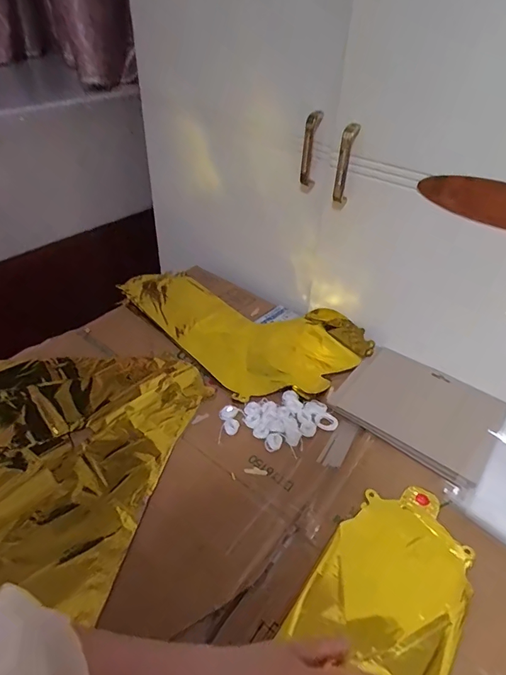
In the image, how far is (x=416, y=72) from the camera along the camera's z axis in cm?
56.9

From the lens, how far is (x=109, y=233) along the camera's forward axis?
42.00 inches

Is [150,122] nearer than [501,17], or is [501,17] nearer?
[501,17]

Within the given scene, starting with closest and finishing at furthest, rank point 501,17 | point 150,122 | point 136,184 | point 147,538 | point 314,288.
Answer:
point 147,538, point 501,17, point 314,288, point 150,122, point 136,184

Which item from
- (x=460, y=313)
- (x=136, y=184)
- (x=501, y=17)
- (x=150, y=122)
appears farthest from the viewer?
(x=136, y=184)

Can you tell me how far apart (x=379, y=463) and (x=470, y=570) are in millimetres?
141

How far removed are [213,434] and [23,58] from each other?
142.3cm

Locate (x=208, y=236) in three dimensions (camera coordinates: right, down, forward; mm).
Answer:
(-118, -269, 1154)

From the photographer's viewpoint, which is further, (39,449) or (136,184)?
(136,184)

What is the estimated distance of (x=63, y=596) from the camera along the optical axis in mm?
412

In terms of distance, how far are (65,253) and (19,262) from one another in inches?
4.31

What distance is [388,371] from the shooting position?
0.652 meters

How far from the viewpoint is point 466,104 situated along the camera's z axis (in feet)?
1.921

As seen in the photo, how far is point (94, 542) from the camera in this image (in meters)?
0.452

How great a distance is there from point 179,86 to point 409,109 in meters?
0.519

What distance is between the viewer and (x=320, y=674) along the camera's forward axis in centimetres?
34.6

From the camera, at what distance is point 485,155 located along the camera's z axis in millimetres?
608

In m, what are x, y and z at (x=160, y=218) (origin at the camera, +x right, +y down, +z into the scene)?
(-0.229, -0.295, 1.072)

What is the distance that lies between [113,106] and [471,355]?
1.051 meters

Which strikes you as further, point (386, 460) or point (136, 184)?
point (136, 184)

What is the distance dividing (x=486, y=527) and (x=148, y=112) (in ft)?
3.138

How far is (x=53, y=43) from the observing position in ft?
4.634

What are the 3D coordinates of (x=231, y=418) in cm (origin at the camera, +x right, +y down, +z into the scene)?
(-2.9, 10.8, 58.1)
